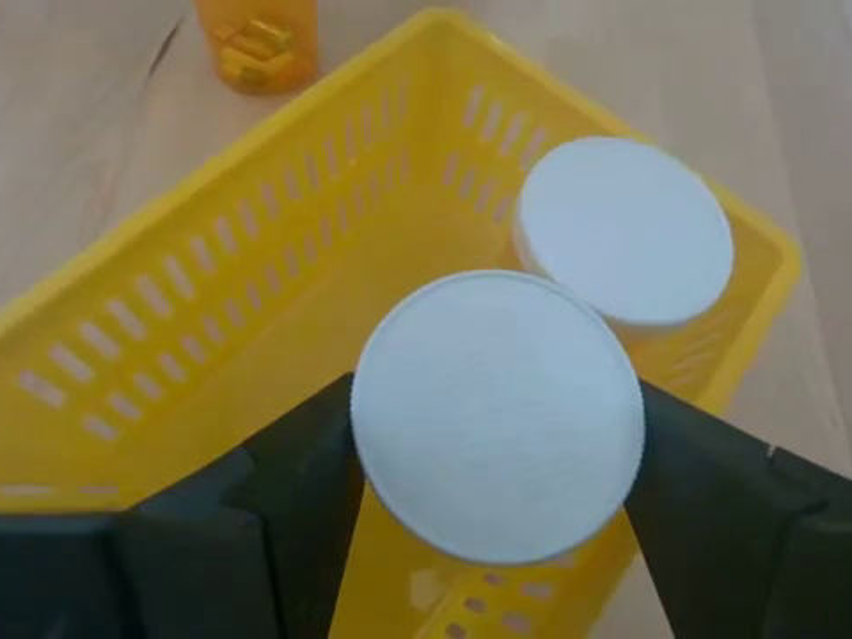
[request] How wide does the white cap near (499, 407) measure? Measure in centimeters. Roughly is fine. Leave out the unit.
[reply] 5
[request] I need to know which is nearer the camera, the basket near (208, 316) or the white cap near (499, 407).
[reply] white cap
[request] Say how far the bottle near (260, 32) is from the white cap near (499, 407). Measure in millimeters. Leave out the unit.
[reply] 156
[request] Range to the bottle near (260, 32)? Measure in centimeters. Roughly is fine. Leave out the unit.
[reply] 19
